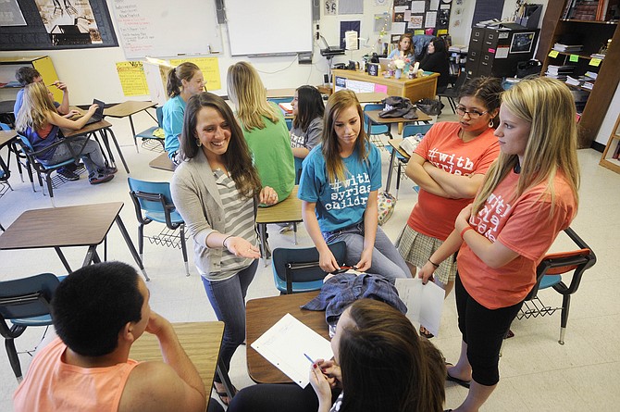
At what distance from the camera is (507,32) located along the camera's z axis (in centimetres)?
578

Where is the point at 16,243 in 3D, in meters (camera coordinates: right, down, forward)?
(-1.81, 0.23, 2.11)

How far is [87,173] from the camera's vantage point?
477 centimetres

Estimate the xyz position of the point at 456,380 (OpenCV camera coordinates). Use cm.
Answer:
(83, 99, 194)

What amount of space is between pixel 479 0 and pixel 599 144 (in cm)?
401

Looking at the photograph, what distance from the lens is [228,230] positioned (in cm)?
162

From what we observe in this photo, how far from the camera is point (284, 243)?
10.8 ft

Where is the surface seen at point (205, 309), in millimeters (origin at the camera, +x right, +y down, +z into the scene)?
(-776, 773, 2553)

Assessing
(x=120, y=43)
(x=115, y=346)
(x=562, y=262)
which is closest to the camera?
(x=115, y=346)

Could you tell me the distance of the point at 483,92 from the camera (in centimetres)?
158

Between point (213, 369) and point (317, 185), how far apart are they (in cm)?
96

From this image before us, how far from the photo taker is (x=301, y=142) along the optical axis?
2959mm

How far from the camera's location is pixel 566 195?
3.53ft

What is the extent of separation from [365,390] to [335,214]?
3.68ft

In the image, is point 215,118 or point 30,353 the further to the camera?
point 30,353

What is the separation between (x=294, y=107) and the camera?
2998mm

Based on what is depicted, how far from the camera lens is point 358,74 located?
598cm

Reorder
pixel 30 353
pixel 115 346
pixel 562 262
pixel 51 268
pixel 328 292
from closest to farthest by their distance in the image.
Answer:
1. pixel 115 346
2. pixel 328 292
3. pixel 562 262
4. pixel 30 353
5. pixel 51 268

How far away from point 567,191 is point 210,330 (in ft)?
4.53

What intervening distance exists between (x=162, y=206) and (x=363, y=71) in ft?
15.2

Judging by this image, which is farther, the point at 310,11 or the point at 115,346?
the point at 310,11

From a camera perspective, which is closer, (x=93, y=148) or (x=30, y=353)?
(x=30, y=353)

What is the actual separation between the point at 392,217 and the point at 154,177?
3.10 meters
